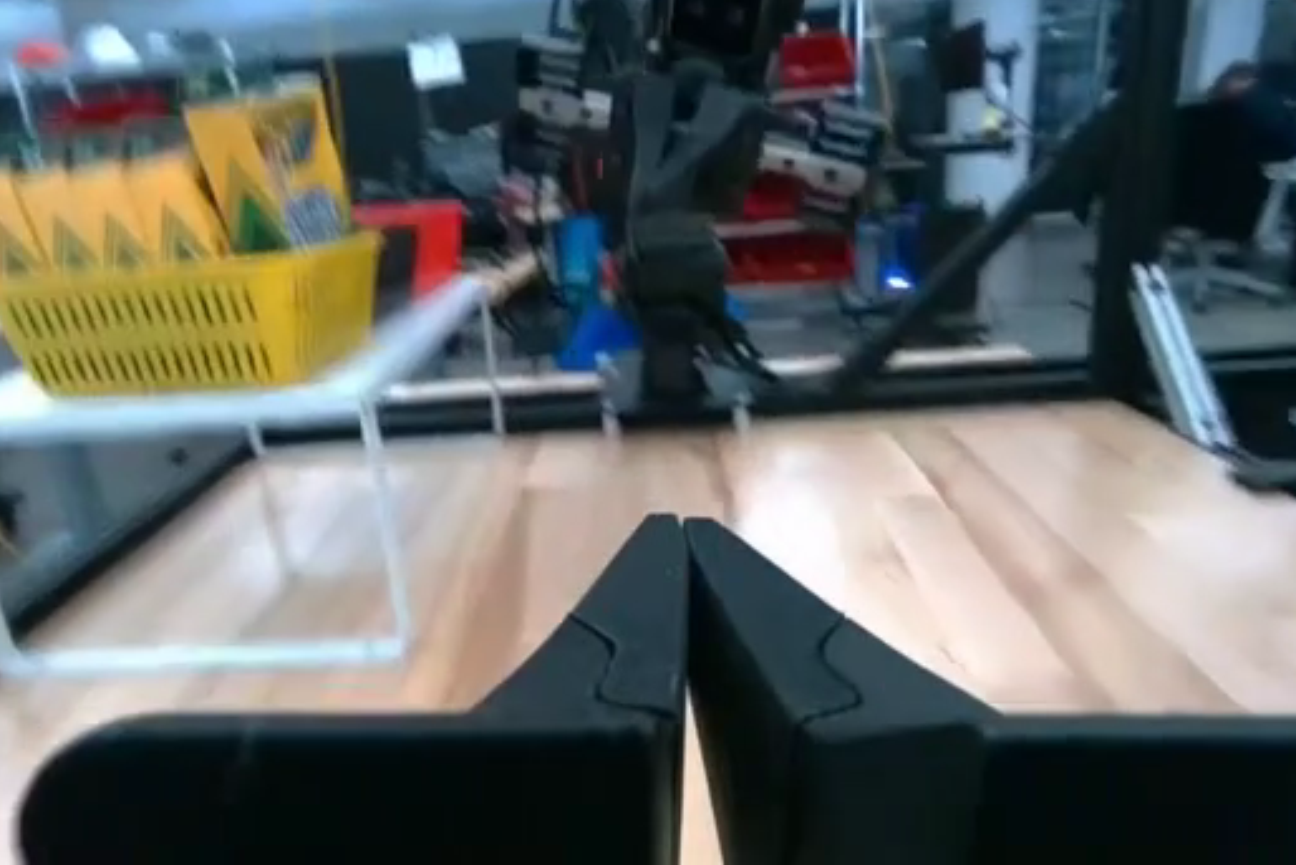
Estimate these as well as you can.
how wide would u say the yellow basket is
Report lengths in centimeters. Reply in plain English.
The yellow basket has a width of 5.8 cm.
